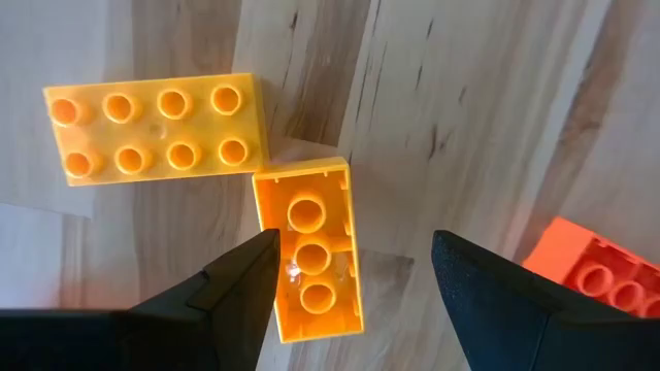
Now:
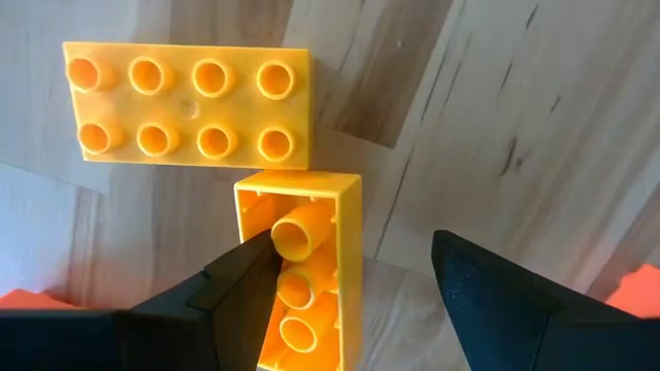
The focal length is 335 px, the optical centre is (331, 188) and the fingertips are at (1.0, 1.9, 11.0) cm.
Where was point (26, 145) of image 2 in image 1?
[13, 182]
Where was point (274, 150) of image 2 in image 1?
[233, 157]
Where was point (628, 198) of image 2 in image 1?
[534, 164]
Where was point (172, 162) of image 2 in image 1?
[148, 177]
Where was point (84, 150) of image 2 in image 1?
[69, 177]
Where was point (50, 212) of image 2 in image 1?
[39, 241]
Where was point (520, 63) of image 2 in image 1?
[428, 66]
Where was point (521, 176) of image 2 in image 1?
[446, 156]
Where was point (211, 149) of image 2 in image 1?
[180, 162]
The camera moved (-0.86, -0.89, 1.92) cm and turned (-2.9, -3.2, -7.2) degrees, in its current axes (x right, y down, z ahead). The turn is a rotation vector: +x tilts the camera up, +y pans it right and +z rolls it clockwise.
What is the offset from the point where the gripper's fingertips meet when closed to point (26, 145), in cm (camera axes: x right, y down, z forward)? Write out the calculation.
In image 1: (13, 182)
Lens distortion: small
Corrected for the turn = (13, 182) rotated by (2.9, 3.2, 7.2) degrees = (49, 129)
Parallax in x = 49 - 26 = 23 px
Pixels from centre = 49 - 331 = -282 px
Depth = (focal length * move right - pixels from centre * move ahead) / parallax = (335 * (-0.86) - (-282) * 1.92) / 23 = (-288.1 - (-541.44)) / 23 = 253.34 / 23 = 11.0 cm
Right of the camera ≈ -10.2 cm
Down from the camera ≈ -1.4 cm
From the fingertips = (right, down, depth) - fingertips = (-10.2, -1.4, 11.0) - (1.0, 1.9, 11.0) = (-11.2, -3.3, 0.0) cm
Would closing now pinch that exact spot? no
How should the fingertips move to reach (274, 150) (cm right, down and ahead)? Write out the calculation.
In image 1: (233, 157)
Lens distortion: small
Corrected for the turn = (233, 157) rotated by (2.9, 3.2, 7.2) degrees = (258, 130)
Parallax in y = 130 - 150 = -20 px
Pixels from centre = 130 - 188 = -58 px
Depth = (focal length * move down - pixels from centre * move ahead) / parallax = (335 * (-0.89) - (-58) * 1.92) / (-20) = (-298.15 - (-111.36)) / (-20) = -186.79 / (-20) = 9.3 cm
Right of the camera = (x - centre x) * depth / focal length = (274 - 331) * 9.3 / 335 = -1.6 cm
Down from the camera = (y - centre y) * depth / focal length = (150 - 188) * 9.3 / 335 = -1.1 cm
From the fingertips = (right, down, depth) - fingertips = (-1.6, -1.1, 9.3) - (1.0, 1.9, 11.0) = (-2.6, -3.0, -1.7) cm
Would closing now pinch that exact spot? no
